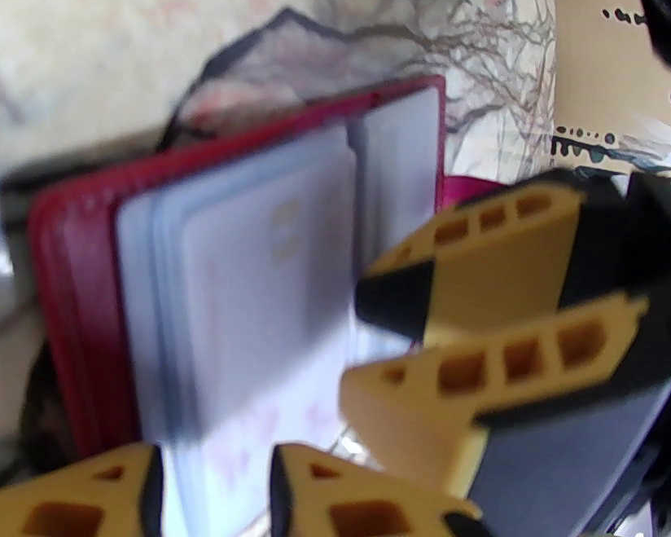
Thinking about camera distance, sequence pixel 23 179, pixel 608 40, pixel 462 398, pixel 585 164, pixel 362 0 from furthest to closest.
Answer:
pixel 585 164 → pixel 608 40 → pixel 362 0 → pixel 462 398 → pixel 23 179

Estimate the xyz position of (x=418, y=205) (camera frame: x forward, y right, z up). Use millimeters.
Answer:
(172, 27, 19)

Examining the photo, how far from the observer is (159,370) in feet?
0.284

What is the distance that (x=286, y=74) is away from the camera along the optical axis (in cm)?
11.0

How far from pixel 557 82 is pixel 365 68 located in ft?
1.717

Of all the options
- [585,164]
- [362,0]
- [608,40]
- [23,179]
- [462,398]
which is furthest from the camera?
[585,164]

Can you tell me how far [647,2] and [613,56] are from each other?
0.535 meters

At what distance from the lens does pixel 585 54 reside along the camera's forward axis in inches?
21.16

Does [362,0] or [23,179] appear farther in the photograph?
[362,0]

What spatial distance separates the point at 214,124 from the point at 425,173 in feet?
0.305

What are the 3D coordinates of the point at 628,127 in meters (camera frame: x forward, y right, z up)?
(0.559, 0.362, 0.148)

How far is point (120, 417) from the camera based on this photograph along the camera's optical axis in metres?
0.083

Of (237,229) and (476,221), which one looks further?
(476,221)

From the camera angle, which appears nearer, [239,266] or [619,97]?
[239,266]

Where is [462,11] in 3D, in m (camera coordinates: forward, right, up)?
(0.206, 0.058, 0.104)

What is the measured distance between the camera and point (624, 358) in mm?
82

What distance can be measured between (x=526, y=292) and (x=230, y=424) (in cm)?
8.1

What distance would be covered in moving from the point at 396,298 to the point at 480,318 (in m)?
0.024

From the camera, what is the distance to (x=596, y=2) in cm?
50.2

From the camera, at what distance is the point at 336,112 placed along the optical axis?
0.401 feet

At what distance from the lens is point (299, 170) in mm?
106

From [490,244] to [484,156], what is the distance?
0.162 m

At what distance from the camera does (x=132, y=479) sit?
0.074 m
